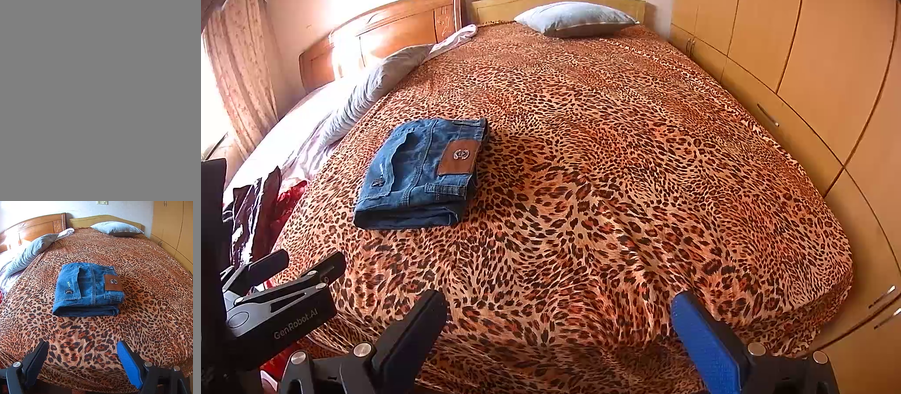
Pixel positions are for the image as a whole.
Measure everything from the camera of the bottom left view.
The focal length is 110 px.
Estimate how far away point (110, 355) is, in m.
0.264
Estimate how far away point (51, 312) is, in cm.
36.0
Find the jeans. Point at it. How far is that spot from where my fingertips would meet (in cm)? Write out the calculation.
Where the fingertips would meet: pixel (81, 340), depth ~ 13.1 cm
Jeans: pixel (89, 289), depth ~ 34.1 cm
Ahead = object depth - fingertip depth = 34.1 - 13.1 = 21.0 cm
Right of the fingertips ~ 2.6 cm
Down from the fingertips ~ -10.6 cm
Straight-line distance = sqrt(ahead**2 + right**2 + down**2) = sqrt(21.0**2 + 2.6**2 + (-10.6)**2) = 23.7 cm
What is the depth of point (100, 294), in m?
0.326
